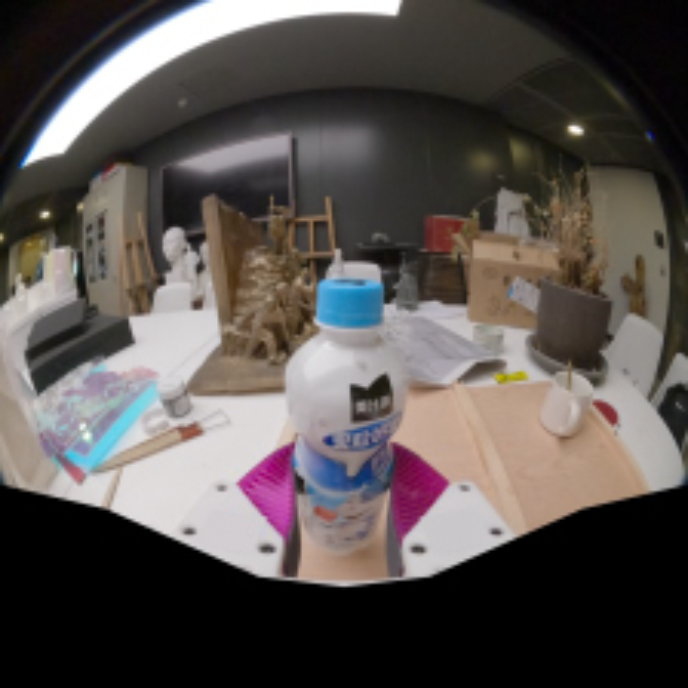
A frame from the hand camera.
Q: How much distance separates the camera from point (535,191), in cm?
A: 220.7
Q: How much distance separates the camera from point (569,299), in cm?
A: 41.1
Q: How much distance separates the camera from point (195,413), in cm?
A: 41.7
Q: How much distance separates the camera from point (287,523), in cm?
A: 7.6
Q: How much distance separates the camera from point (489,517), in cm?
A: 6.9
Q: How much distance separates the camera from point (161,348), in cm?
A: 70.3
